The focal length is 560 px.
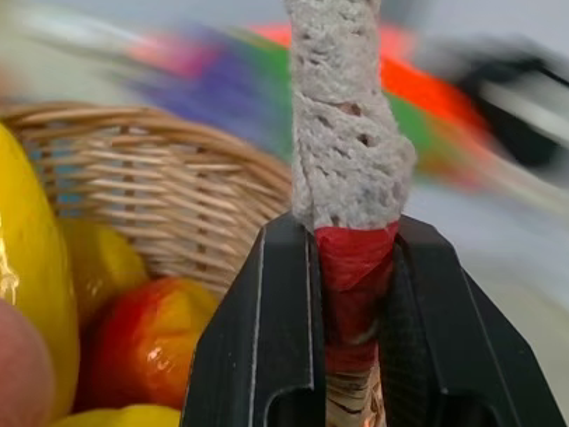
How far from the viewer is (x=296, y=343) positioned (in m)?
0.062

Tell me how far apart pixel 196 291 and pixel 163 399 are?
0.140ft

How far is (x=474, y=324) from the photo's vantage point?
0.218ft

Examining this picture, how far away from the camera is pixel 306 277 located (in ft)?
0.229

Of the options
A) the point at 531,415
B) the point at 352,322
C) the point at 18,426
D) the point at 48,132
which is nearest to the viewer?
the point at 531,415

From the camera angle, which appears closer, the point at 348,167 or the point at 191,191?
the point at 348,167

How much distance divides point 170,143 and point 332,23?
183mm

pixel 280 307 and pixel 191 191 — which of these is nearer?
pixel 280 307

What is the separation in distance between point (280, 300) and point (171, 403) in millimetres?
143

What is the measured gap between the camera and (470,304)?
0.224 ft

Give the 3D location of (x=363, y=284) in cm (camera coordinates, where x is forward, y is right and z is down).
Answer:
(7.7, 1.1, 1.0)

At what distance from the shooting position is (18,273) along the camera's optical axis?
7.21 inches

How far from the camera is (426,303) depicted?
6.8 cm

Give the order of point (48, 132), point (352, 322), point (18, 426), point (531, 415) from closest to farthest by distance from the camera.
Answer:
point (531, 415)
point (352, 322)
point (18, 426)
point (48, 132)

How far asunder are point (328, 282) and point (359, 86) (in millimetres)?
27

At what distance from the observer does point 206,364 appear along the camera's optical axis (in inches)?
2.48

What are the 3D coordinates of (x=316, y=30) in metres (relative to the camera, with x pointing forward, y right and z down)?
(0.072, 0.004, -0.024)

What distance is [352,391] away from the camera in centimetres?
9.3

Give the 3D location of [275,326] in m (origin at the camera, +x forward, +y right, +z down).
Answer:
(0.064, -0.001, 0.013)

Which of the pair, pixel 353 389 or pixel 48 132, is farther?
pixel 48 132

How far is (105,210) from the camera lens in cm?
25.2

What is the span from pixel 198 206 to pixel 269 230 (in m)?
0.176
